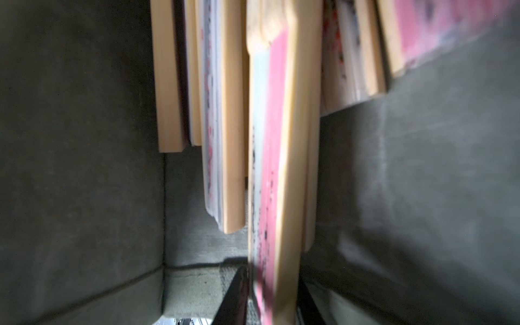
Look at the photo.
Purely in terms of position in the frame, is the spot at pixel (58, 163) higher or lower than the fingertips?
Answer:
Higher
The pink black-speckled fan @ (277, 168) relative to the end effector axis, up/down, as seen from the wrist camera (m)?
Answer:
Up 0.061 metres
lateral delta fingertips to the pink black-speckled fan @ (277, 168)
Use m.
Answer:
Right 0.005 metres
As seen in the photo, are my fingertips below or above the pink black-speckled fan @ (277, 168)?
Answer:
Below
